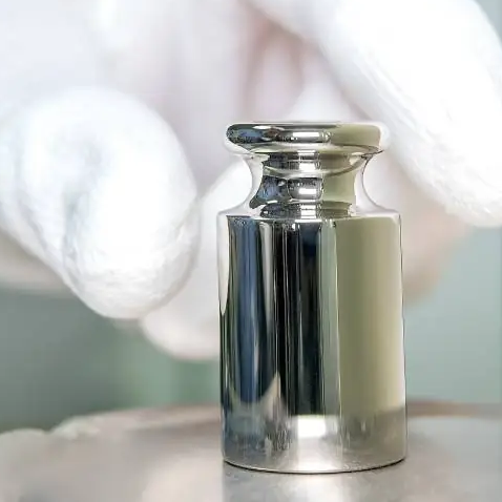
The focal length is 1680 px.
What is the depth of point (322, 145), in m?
0.291
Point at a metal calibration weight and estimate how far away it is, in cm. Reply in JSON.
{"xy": [312, 307], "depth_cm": 29.2}
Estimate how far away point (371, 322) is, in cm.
29.6
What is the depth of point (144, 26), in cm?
41.5
